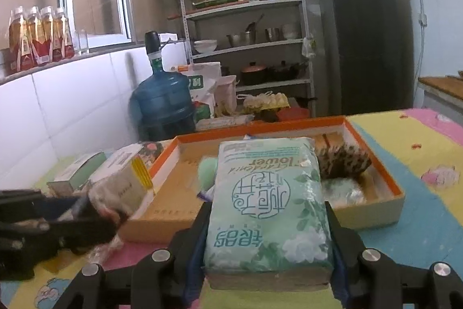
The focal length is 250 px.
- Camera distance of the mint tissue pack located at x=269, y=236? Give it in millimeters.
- approx. 91mm
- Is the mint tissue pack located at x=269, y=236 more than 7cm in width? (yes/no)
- no
